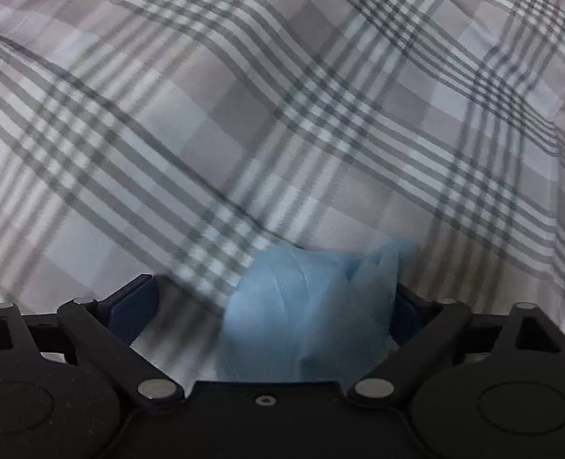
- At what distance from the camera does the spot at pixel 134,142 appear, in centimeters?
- 14.2 cm
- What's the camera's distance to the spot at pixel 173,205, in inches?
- 6.0 in
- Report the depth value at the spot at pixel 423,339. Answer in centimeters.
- 7.8 cm
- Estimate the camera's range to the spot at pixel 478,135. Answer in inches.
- 7.6 in
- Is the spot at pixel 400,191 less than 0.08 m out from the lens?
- nope
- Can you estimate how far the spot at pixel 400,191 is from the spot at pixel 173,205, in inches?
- 4.2 in
